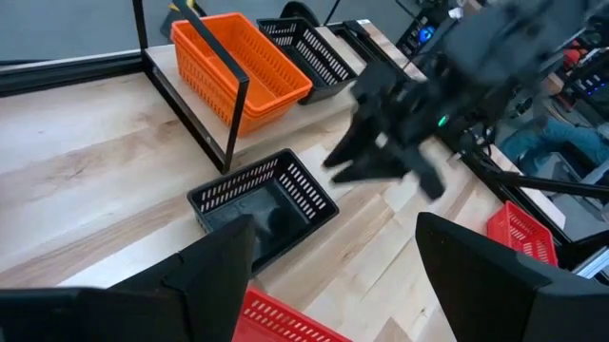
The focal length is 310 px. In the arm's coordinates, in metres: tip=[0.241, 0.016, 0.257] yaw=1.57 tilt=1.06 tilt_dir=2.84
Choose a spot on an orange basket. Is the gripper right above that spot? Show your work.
Orange basket: at (280, 85)
Going straight down, the gripper lands at: (191, 336)
Offset right in the picture ≈ 0.039 m
Offset up in the picture ≈ 0.310 m
Picture right, in the arm's axes = (cos(yaw), sin(yaw)) = (cos(1.57), sin(1.57)) = (0.001, 1.000)
Picture up, in the arm's axes = (-sin(yaw), cos(yaw)) = (-1.000, 0.001)
Move = offset right × picture right + offset up × picture up = 0.039 × (0.001, 1.000) + 0.310 × (-1.000, 0.001) = (-0.310, 0.039) m
New position = tip + move = (0.241, 0.016) + (-0.310, 0.039) = (-0.069, 0.055) m
Distance to move = √((-0.310)² + 0.039²) = 0.312 m
Lined up (within 0.02 m)? 0.312 ≥ 0.02, so no
